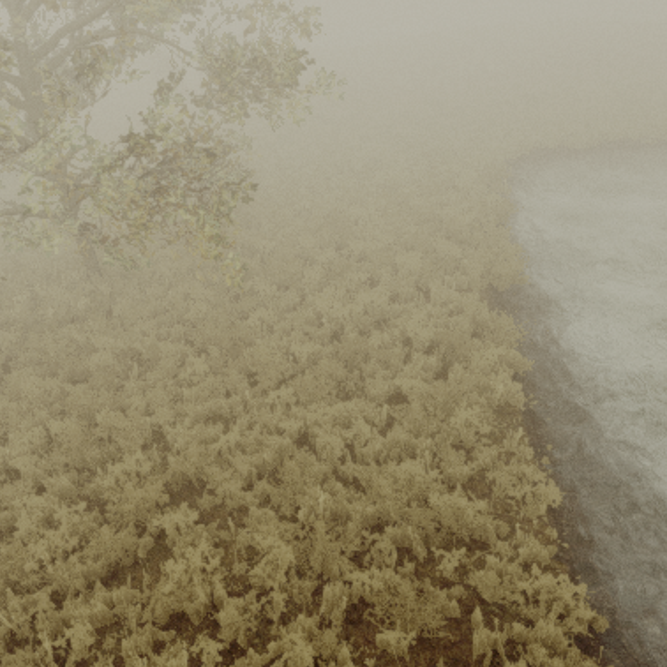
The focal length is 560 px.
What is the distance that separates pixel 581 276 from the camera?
12.7 metres

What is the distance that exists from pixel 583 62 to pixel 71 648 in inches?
1344

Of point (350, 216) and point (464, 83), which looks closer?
point (350, 216)

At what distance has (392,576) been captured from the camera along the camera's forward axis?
6.70m

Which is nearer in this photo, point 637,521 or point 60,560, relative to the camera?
point 60,560

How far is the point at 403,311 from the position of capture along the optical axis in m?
11.6

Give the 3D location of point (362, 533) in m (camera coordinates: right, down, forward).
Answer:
(0.27, 2.27, 7.09)

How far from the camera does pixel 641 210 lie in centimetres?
1523

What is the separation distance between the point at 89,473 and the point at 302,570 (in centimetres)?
361

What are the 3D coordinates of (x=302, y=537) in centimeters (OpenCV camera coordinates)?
(-41, 228, 686)

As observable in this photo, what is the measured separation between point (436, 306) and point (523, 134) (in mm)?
11846

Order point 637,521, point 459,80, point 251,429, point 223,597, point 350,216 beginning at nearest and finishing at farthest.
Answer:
1. point 223,597
2. point 637,521
3. point 251,429
4. point 350,216
5. point 459,80

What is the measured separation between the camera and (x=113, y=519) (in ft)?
24.9

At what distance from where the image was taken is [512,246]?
1304cm

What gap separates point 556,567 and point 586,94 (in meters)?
22.6

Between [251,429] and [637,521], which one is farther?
[251,429]

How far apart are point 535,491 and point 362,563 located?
224cm

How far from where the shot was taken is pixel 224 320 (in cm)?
1086

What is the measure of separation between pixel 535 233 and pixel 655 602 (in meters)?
9.38

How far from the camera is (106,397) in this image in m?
9.45

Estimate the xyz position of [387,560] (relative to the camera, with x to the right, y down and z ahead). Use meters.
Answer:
(0.53, 2.45, 6.83)

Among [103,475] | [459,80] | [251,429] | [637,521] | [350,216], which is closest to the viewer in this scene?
[637,521]

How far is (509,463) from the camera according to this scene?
8356mm
